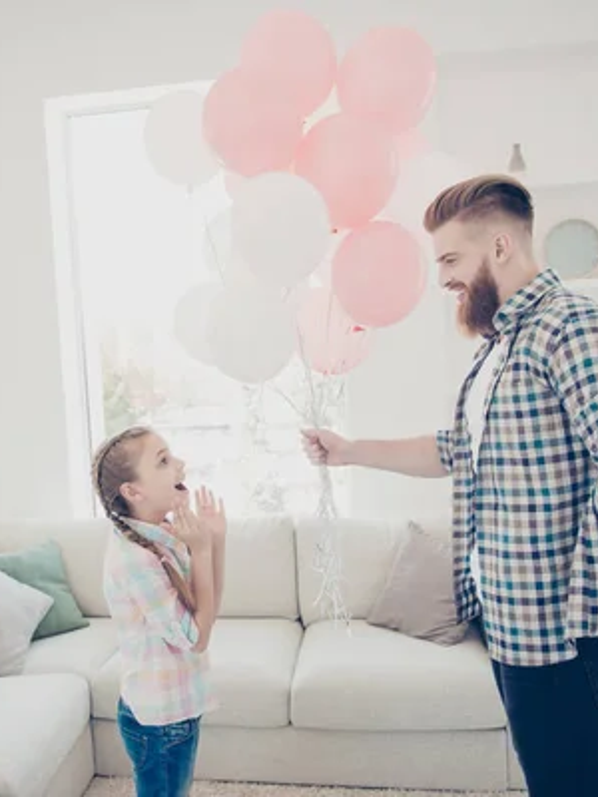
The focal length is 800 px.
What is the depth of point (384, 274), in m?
1.91
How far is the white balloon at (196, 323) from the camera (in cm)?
223.6
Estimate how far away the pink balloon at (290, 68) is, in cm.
191.6
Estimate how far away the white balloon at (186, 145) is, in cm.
218.6
